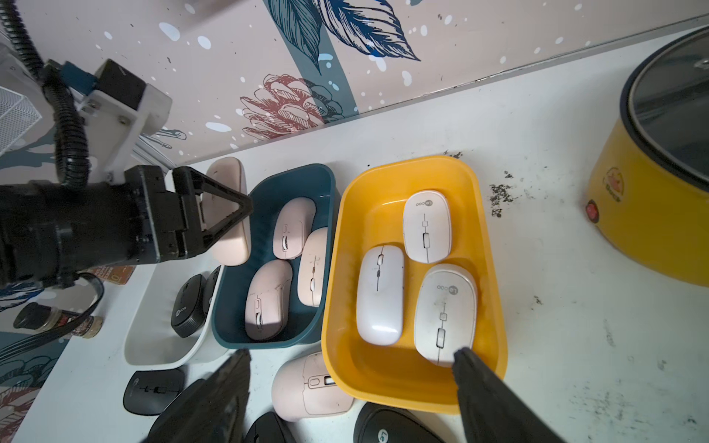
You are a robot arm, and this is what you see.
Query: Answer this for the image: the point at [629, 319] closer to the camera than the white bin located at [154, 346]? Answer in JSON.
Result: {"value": true}
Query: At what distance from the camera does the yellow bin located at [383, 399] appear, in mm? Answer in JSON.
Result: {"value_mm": 205}
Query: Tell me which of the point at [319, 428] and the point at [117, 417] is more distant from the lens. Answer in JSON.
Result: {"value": "point at [117, 417]"}
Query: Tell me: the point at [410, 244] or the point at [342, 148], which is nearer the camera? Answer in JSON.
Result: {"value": "point at [410, 244]"}
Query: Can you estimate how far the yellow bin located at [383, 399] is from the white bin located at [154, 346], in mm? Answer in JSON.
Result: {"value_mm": 378}
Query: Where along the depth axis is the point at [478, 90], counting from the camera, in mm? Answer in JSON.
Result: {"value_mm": 423}
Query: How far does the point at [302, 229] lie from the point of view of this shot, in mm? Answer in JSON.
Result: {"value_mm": 382}
